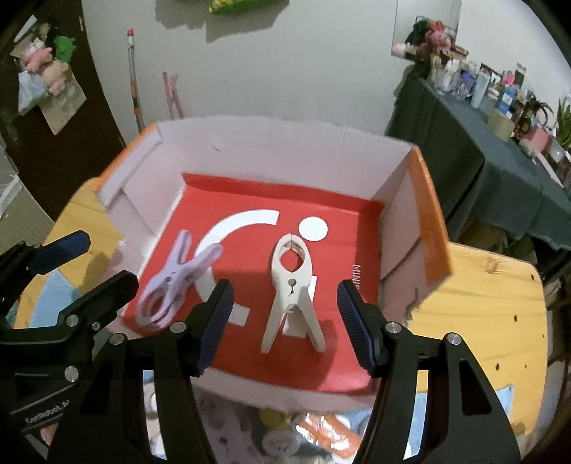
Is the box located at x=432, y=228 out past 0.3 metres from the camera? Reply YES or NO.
NO.

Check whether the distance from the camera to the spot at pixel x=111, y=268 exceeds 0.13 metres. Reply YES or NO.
YES.

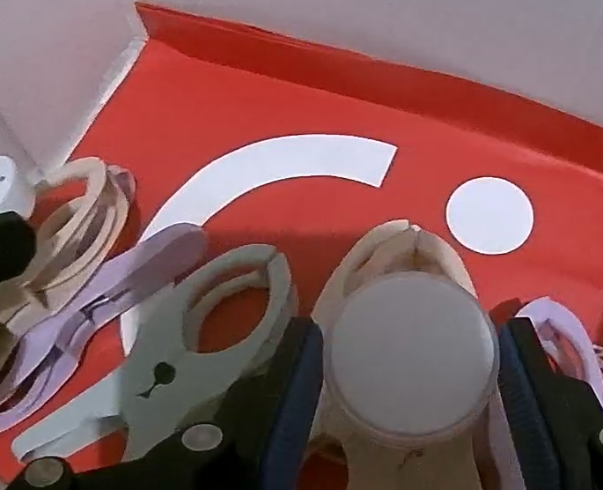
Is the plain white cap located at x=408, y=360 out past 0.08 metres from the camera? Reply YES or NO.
YES.

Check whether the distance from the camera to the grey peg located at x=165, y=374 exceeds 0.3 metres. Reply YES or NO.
NO.

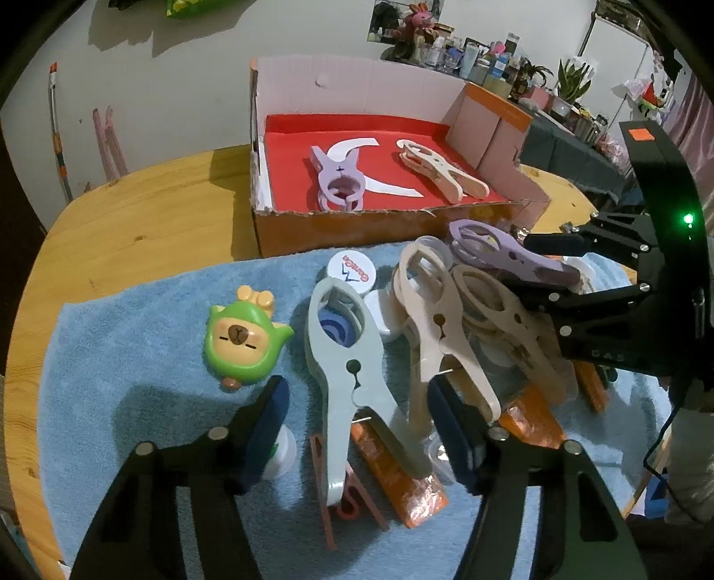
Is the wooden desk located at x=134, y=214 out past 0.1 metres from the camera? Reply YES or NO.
YES.

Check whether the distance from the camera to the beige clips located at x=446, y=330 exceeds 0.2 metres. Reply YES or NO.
NO.

